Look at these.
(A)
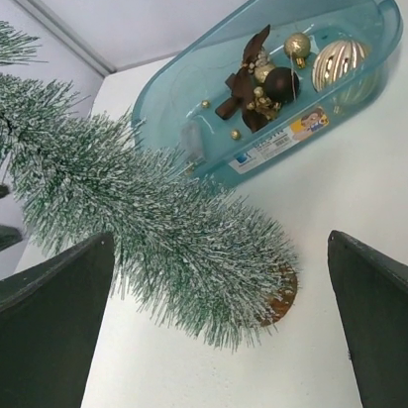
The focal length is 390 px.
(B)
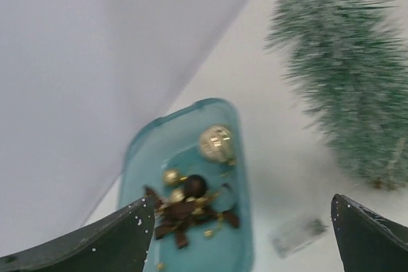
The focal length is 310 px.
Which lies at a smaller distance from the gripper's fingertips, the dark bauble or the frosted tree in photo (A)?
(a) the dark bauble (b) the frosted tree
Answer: (b) the frosted tree
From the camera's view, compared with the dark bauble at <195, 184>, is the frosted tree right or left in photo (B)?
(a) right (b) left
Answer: (a) right
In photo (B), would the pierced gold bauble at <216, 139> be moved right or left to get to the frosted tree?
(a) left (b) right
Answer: (b) right
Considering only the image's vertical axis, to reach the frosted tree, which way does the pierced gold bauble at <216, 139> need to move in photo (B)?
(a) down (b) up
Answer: (b) up
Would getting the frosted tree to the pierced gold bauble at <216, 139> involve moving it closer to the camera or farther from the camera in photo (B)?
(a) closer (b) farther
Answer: (b) farther
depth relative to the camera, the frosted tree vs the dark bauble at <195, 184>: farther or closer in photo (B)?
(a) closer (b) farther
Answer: (a) closer
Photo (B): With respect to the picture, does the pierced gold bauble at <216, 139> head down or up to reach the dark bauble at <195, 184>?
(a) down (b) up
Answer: (a) down
